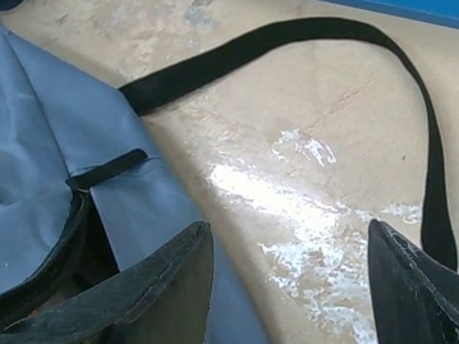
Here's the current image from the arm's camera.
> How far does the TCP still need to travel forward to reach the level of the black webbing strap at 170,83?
0.212 meters
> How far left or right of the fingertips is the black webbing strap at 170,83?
left by 0.091 meters
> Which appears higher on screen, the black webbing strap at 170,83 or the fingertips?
the black webbing strap at 170,83
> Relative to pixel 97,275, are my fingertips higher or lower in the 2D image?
higher
